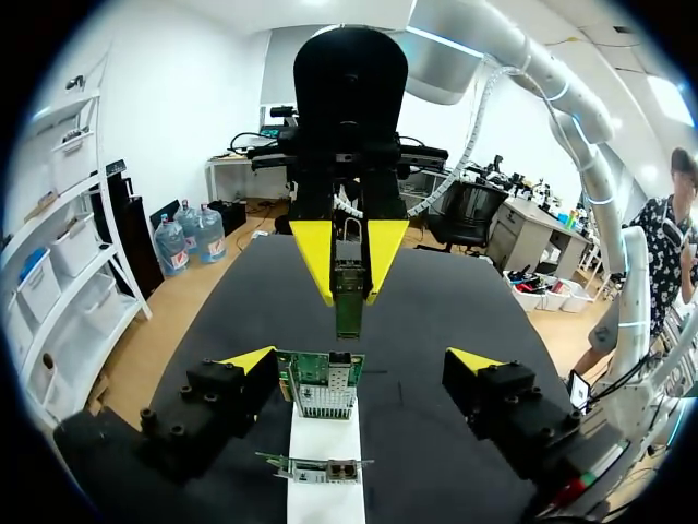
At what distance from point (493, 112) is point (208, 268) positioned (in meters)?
3.648

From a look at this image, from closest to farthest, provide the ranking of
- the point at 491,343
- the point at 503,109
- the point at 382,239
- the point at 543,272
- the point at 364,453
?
the point at 382,239 < the point at 364,453 < the point at 491,343 < the point at 543,272 < the point at 503,109

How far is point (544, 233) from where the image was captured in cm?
148.6

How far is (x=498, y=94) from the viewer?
1952 mm

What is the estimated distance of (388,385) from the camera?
0.284m

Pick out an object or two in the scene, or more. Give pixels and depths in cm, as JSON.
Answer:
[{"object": "optical module", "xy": [349, 300], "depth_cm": 11.2}, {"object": "metal network port", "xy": [340, 366], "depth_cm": 15.6}]

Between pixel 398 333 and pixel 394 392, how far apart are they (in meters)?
0.111

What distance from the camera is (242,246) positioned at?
6.408ft

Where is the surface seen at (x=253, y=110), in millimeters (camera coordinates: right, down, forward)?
(-1538, -2257, 2494)

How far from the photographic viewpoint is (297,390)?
0.175m

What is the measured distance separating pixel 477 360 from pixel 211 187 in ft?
9.921

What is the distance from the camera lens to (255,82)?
221.8cm

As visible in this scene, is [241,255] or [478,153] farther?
[478,153]

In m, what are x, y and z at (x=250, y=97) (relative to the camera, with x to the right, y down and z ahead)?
(-1.534, -2.366, 2.290)

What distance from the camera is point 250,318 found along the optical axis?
351 millimetres

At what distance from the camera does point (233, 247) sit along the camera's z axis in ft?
6.277

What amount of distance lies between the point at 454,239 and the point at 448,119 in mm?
1847

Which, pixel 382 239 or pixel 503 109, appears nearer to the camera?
pixel 382 239
